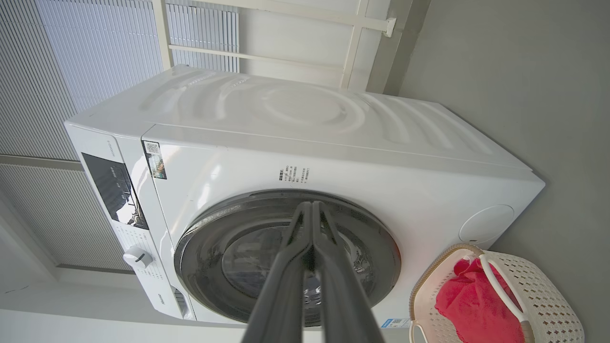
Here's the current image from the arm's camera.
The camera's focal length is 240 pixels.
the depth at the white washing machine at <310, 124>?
44.7 cm

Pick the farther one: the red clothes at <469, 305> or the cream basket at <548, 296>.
the red clothes

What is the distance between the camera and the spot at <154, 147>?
34.5 cm

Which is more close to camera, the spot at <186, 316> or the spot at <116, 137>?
the spot at <116, 137>

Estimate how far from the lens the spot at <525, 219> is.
44.9 cm

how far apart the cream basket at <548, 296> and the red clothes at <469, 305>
11.5 cm

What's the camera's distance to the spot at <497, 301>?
35.9 cm

